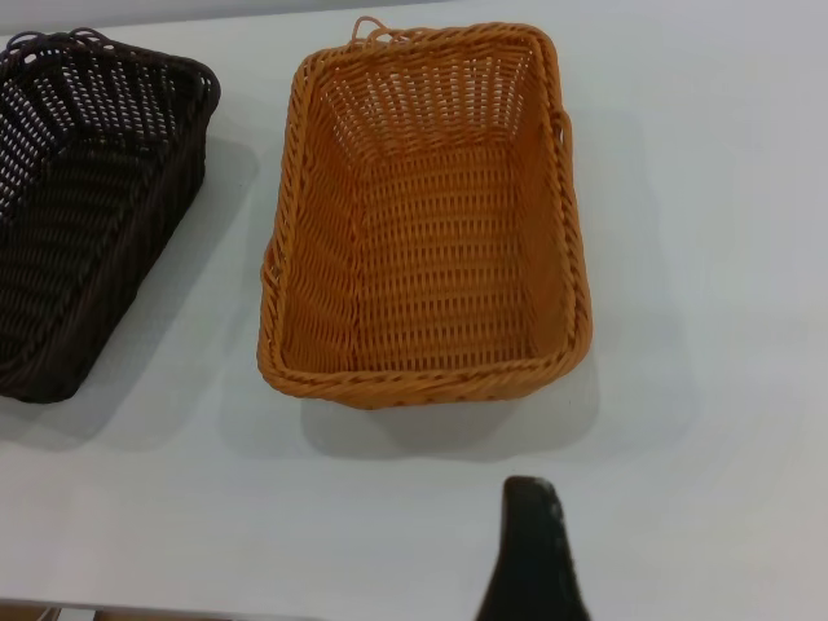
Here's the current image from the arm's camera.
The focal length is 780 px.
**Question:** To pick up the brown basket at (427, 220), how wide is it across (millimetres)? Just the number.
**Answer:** 190

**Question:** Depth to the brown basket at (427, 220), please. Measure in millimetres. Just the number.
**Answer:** 579

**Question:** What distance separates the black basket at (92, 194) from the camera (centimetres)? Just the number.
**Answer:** 64.1

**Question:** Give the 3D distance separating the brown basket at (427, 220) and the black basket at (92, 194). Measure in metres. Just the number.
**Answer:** 0.278

